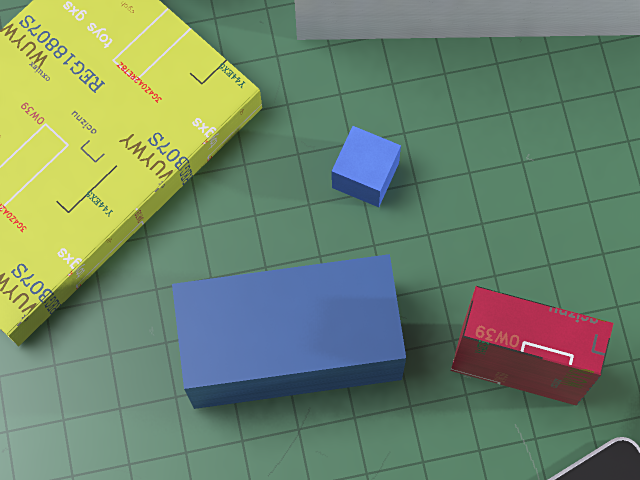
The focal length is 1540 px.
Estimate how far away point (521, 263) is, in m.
0.88
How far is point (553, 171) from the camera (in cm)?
89.1
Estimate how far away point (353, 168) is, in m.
0.86
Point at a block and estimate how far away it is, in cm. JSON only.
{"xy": [365, 166], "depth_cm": 86.2}
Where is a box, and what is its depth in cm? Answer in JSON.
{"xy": [531, 346], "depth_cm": 77.5}
